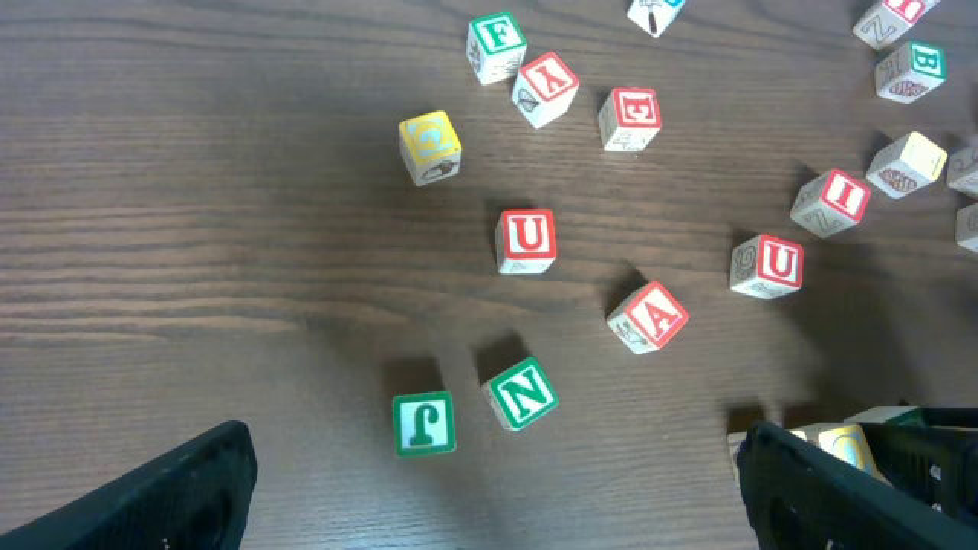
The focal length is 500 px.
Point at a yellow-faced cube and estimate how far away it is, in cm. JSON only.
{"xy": [430, 138], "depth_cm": 29.6}
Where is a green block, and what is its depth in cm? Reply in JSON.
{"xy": [422, 410], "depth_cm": 25.3}
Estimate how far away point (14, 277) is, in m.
0.272
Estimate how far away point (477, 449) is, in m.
0.280
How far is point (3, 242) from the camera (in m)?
0.276
